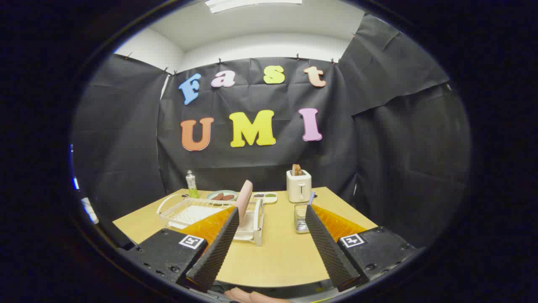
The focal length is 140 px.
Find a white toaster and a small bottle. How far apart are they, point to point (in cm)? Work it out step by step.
White toaster: at (297, 182), depth ≈ 67.7 cm
Small bottle: at (191, 183), depth ≈ 71.5 cm
Offset in the image plane ≈ 63.6 cm
Depth offset = 71.5 - 67.7 = 3.8 cm
Distance = sqrt(offset in the image plane^2 + depth offset^2) = sqrt(63.6^2 + 3.8^2) = 63.7 cm
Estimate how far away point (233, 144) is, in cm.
101.5
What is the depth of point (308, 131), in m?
1.032
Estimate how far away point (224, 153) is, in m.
1.009
